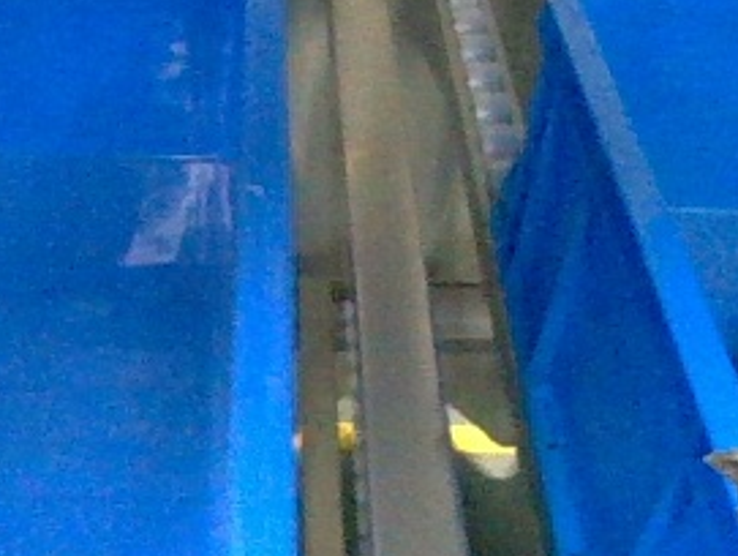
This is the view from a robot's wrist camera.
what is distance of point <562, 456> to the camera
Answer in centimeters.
Its depth is about 51.0 cm.
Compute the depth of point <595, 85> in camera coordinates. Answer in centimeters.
Estimated at 48.3 cm.
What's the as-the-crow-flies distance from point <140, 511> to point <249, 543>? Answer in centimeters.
The distance is about 20.2 cm.
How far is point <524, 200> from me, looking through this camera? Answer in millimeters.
560 mm.
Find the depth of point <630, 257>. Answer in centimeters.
That's 41.7 cm.
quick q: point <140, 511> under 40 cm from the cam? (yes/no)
No.
